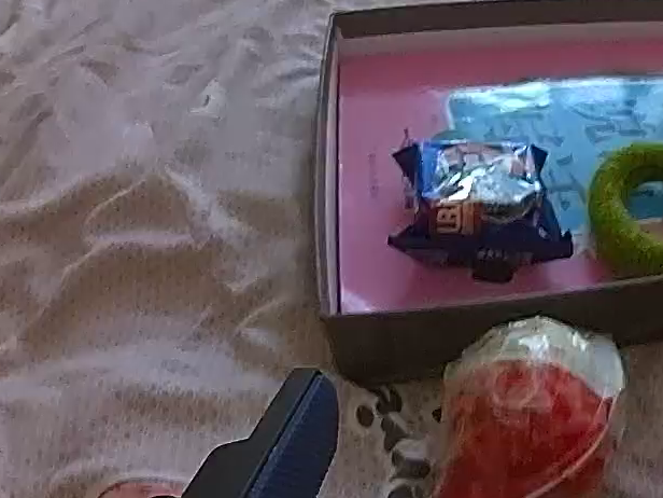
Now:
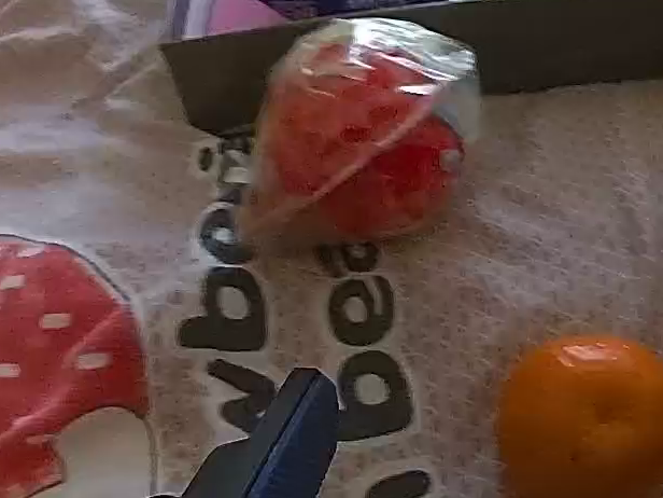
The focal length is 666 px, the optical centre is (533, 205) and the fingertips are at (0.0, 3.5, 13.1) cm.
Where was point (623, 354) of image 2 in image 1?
out of view
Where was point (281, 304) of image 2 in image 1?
out of view
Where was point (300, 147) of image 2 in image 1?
[495, 465]
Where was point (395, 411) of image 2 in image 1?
out of view
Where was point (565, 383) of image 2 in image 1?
out of view
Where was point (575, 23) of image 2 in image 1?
out of view
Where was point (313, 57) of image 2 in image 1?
[500, 384]
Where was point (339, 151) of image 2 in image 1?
[530, 473]
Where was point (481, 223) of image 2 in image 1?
[619, 490]
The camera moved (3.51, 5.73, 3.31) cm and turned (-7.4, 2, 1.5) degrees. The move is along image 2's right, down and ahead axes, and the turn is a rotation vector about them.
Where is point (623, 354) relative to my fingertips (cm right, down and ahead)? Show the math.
Match in image 1: out of view, so can't triangulate
Estimated depth ≈ 13.1 cm
Right of the camera = (x - centre x) · depth / focal length = (623 - 533) · 13.1 / 666 = 1.8 cm
Down from the camera = (y - centre y) · depth / focal length = (354 - 205) · 13.1 / 666 = 2.9 cm
Offset = (right, down, depth) - fingertips = (1.8, 2.9, 13.1) - (0.0, 3.5, 13.1) = (1.8, -0.6, 0.0) cm
Between the fingers? yes
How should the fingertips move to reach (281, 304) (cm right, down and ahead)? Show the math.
Match in image 1: out of view, so can't triangulate
Estimated depth ≈ 14.8 cm
Right of the camera ≈ -5.9 cm
Down from the camera ≈ 2.3 cm
Offset = (right, down, depth) - fingertips = (-5.9, 2.3, 14.8) - (0.0, 3.5, 13.1) = (-5.9, -1.2, 1.7) cm
Between the fingers? no
